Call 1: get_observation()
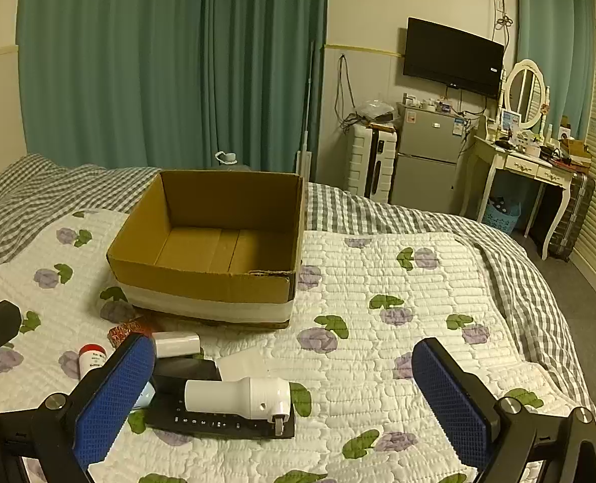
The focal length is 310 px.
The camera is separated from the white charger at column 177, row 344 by 31.2 centimetres.
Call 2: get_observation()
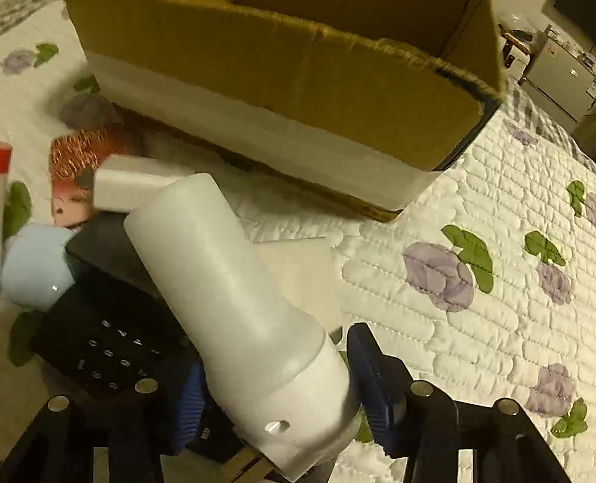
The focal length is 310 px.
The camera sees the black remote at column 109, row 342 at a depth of 11.1 centimetres.
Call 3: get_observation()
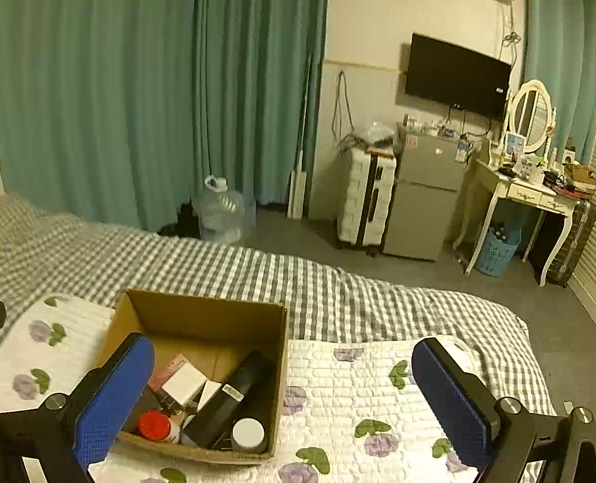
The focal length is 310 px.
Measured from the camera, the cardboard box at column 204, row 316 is 39.4 centimetres away.
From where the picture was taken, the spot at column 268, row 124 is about 208.3 centimetres away.
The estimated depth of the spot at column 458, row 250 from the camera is 209.0 centimetres.
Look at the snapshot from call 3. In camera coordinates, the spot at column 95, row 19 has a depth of 90.1 centimetres.
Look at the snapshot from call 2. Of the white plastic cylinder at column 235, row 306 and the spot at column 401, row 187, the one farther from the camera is the spot at column 401, row 187.
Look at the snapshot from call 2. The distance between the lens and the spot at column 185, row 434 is 6.8 centimetres.
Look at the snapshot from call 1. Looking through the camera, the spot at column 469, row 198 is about 205.2 centimetres away.
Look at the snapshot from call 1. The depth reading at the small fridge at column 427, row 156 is 174.2 centimetres.
